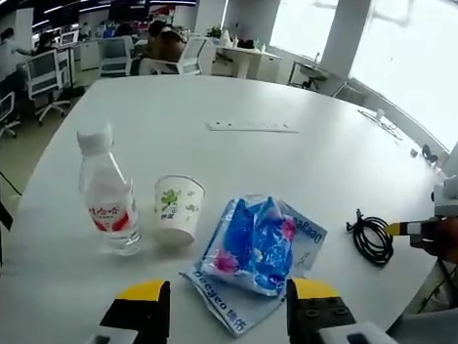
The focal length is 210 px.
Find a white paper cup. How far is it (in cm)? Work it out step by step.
Location: (180, 193)
Edge pixels: (177, 246), (180, 175)
Apparent size = sqrt((180 - 177)^2 + (246 - 175)^2) = 71 px
Real size ≈ 9.3 cm
Distance = focal length * real size / apparent size = 210 * 9.3 / 71 = 27.5 cm
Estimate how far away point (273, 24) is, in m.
3.41
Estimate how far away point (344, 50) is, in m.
2.11
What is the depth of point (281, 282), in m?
0.24
